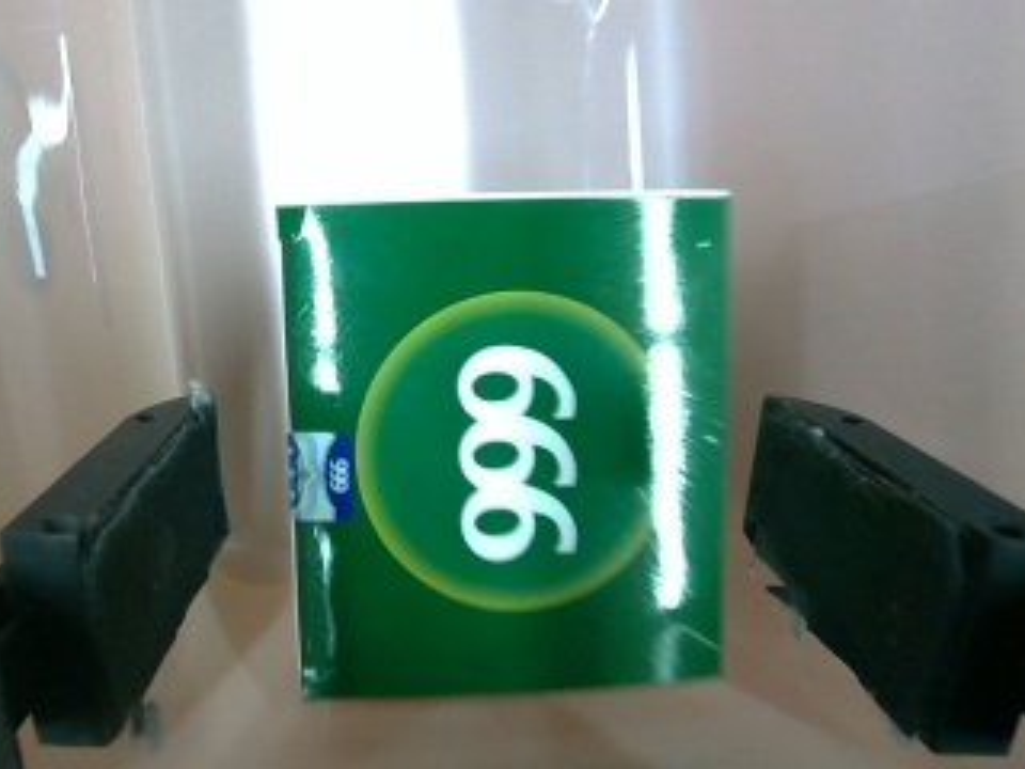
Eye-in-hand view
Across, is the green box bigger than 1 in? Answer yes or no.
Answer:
yes
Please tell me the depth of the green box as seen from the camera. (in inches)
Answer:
4.7 in
